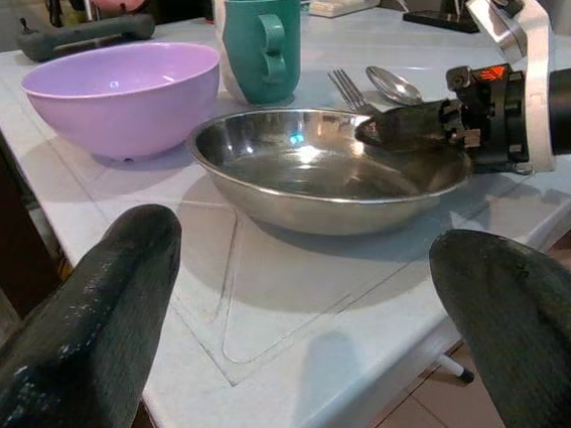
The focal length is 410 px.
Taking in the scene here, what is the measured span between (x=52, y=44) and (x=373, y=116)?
530 mm

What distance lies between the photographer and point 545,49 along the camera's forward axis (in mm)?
218

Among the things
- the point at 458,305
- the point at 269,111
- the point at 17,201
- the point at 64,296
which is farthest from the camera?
the point at 17,201

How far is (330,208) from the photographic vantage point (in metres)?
0.195

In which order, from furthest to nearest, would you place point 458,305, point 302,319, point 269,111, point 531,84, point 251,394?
point 269,111
point 531,84
point 302,319
point 251,394
point 458,305

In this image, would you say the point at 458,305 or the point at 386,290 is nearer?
the point at 458,305

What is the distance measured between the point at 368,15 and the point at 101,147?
0.672 meters

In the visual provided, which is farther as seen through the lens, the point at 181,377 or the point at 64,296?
the point at 181,377

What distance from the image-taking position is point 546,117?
215 millimetres

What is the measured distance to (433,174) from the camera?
25.4 centimetres

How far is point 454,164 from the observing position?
24.1cm

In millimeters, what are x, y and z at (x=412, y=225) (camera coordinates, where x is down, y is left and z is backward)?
(6, -73, -236)

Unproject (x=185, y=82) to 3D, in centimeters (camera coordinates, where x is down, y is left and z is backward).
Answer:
(-8.5, 6.4, -26.3)

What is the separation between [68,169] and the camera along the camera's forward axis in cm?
30.8

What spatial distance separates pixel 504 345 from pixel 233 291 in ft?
0.467

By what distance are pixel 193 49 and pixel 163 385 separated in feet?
0.917

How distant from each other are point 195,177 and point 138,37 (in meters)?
0.500

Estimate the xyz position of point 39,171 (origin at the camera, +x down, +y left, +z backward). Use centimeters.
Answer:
(-3.2, 18.8, -31.1)

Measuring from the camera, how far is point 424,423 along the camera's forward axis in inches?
34.32

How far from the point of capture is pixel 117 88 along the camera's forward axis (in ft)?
1.158

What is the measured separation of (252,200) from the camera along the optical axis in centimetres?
21.2

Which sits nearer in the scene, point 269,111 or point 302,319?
point 302,319
